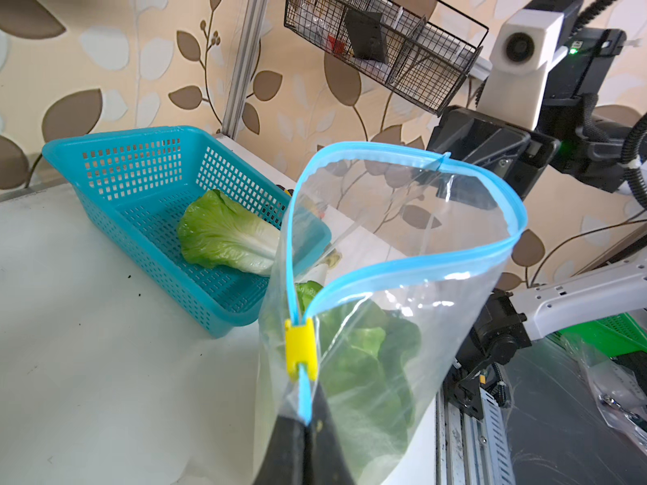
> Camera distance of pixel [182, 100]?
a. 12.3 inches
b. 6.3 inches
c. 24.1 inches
c
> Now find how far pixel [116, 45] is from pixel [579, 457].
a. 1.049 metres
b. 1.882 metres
a
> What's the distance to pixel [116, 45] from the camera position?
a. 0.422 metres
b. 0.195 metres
a
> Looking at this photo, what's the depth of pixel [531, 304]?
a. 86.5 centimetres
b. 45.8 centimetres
b
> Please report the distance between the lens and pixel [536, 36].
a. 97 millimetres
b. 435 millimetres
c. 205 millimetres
c
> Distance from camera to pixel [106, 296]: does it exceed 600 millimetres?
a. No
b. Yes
a
